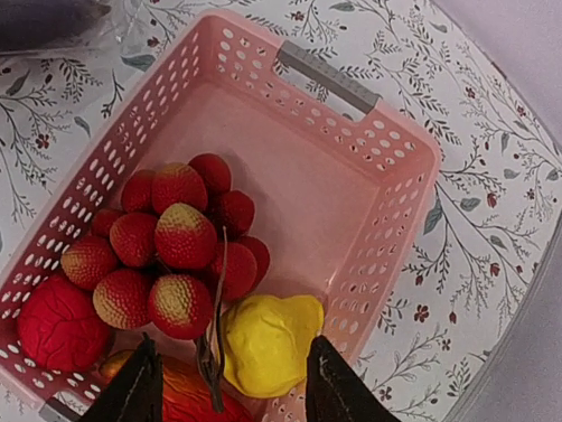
### how much further does the gripper need to advance to be level with the pink basket at [339, 186]
Approx. 217 mm

### The gripper needs to line up with the pink basket at [339, 186]; what side-to-side move does that take?
Right 96 mm

